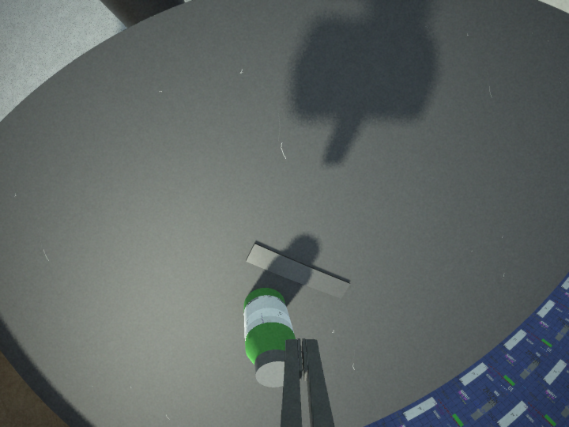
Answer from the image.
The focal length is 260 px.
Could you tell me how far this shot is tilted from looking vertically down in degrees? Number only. 16
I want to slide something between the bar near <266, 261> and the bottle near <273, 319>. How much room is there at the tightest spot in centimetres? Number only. 1.8
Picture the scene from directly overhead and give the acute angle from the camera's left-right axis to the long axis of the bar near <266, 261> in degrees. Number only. 28
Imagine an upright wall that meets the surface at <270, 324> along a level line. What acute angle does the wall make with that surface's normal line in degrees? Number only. 90
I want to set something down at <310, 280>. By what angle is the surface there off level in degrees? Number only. 0
